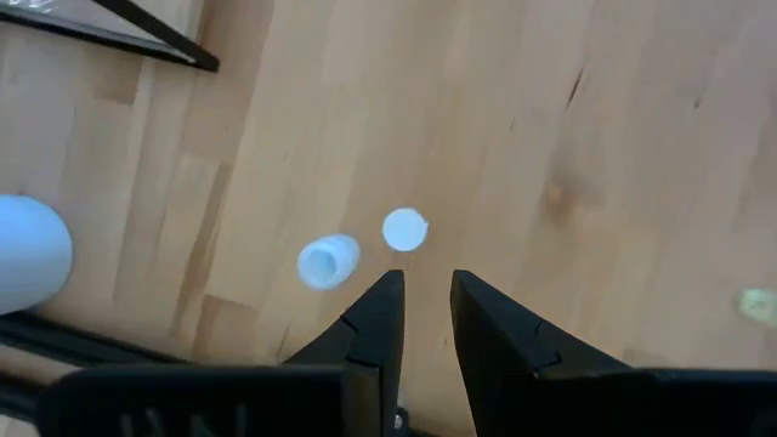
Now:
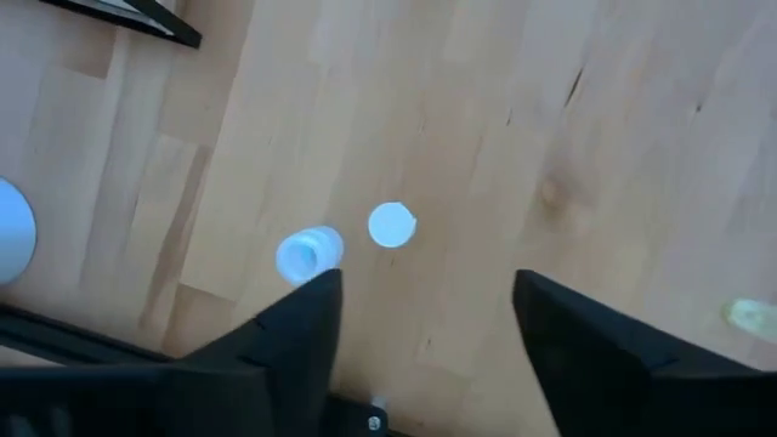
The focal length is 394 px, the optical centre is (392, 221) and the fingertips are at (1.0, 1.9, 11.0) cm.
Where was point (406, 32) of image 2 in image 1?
[411, 45]
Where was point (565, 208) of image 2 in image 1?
[571, 208]
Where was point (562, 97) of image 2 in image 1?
[563, 100]
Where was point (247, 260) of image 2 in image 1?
[268, 269]
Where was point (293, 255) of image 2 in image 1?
[313, 262]
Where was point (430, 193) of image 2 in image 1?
[440, 200]
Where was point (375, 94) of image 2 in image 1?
[384, 107]
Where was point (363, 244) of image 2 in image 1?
[378, 249]
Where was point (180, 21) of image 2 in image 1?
[199, 48]
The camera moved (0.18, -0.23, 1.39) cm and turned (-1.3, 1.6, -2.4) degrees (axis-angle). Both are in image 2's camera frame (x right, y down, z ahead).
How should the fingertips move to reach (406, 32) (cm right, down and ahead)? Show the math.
Same point in image 1: (411, 45)
Lens distortion: small
Corrected for the turn = (411, 45) rotated by (1.3, -1.6, 2.4) degrees = (408, 35)
Disparity in y = 35 - 32 = 3 px, too small to triangulate
Estimated depth ≈ 28.5 cm
Right of the camera = (x - centre x) * depth / focal length = (406 - 392) * 28.5 / 394 = 1.0 cm
Down from the camera = (y - centre y) * depth / focal length = (32 - 221) * 28.5 / 394 = -13.7 cm
Offset = (right, down, depth) - fingertips = (1.0, -13.7, 28.5) - (1.0, 1.9, 11.0) = (0.0, -15.6, 17.5) cm
Between the fingers? no
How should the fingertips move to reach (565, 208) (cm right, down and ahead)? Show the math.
Same point in image 1: (571, 208)
Lens distortion: small
Corrected for the turn = (571, 208) rotated by (1.3, -1.6, 2.4) degrees = (559, 206)
Disparity in x = 559 - 565 = -6 px, too small to triangulate
Estimated depth ≈ 28.9 cm
Right of the camera = (x - centre x) * depth / focal length = (565 - 392) * 28.9 / 394 = 12.7 cm
Down from the camera = (y - centre y) * depth / focal length = (208 - 221) * 28.9 / 394 = -1.0 cm
Offset = (right, down, depth) - fingertips = (12.7, -1.0, 28.9) - (1.0, 1.9, 11.0) = (11.7, -2.9, 17.9) cm
Between the fingers? no
